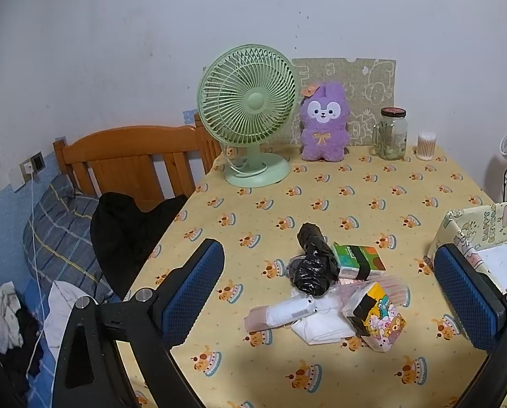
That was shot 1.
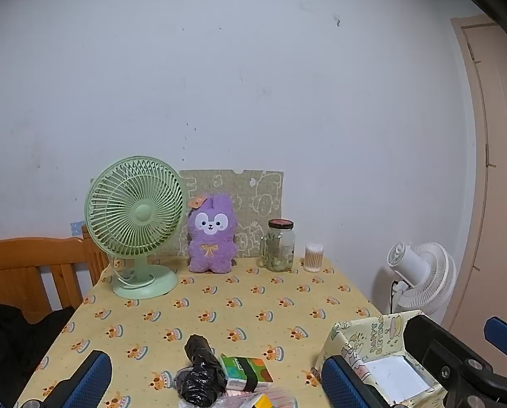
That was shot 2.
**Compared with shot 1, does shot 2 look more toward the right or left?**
Right.

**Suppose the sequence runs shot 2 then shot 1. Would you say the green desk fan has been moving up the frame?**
Yes.

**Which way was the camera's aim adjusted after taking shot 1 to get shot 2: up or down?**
Up.

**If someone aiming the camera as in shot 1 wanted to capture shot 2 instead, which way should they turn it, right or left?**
Right.

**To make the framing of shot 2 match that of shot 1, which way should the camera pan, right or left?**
Left.

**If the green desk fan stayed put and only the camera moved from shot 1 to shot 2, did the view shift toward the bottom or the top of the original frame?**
The top.

